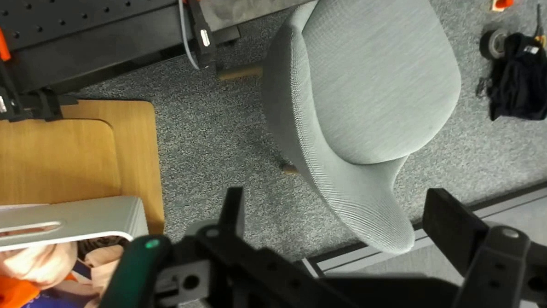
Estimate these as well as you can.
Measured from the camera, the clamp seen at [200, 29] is 0.391 m away.
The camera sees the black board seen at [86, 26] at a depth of 0.393 m.
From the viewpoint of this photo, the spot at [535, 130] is 1.520 m away.
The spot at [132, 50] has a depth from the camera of 0.417 m.
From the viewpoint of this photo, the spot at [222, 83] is 1.204 m away.
